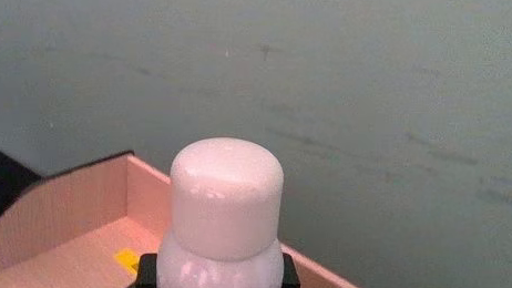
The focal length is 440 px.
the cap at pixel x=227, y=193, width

3.1cm

